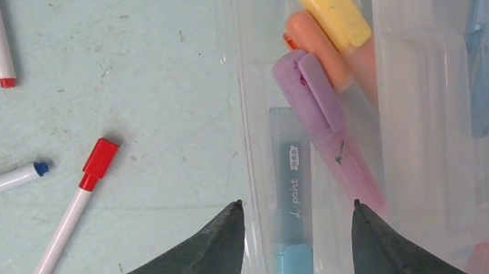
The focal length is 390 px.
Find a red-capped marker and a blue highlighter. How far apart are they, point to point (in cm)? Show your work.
Red-capped marker: at (105, 149), depth ≈ 24.9 cm
Blue highlighter: at (292, 147), depth ≈ 20.4 cm
Difference in the image plane ≈ 12.0 cm
Depth difference = 24.9 - 20.4 = 4.5 cm
Total distance = sqrt(difference in the image plane^2 + depth difference^2) = sqrt(12.0^2 + 4.5^2) = 12.8 cm
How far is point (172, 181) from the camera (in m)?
0.273
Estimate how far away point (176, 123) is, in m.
0.271
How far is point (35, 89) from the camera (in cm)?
24.3
